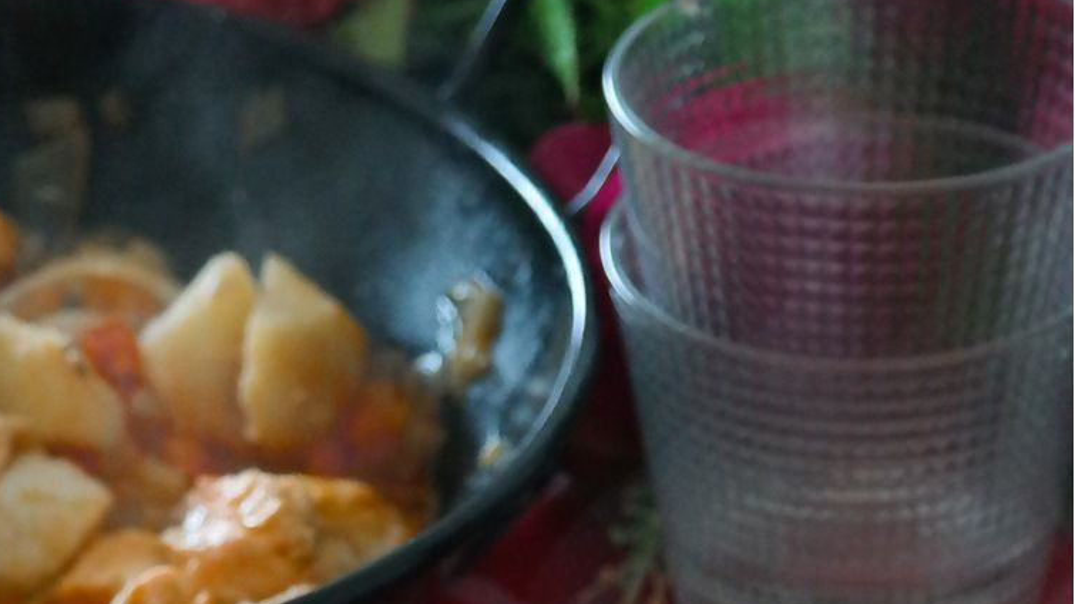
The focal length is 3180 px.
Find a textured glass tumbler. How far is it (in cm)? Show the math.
Location: (853, 157)
Edge pixels: (620, 150), (1068, 161)
Size in the image = √((1068 − 620)² + (161 − 150)²) = 448 px
Physical size ≈ 8.5 cm
Distance = focal length × physical size ÷ size in the image = 3180 × 8.5 ÷ 448 = 60.3 cm
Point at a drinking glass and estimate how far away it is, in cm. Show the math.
Location: (849, 500)
Edge pixels: (634, 383), (1031, 599)
Size in the image = √((1031 − 634)² + (599 − 383)²) = 452 px
Physical size ≈ 8.5 cm
Distance = focal length × physical size ÷ size in the image = 3180 × 8.5 ÷ 452 = 59.8 cm
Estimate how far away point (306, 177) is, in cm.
68.5
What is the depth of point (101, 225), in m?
0.70
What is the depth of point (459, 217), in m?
0.65
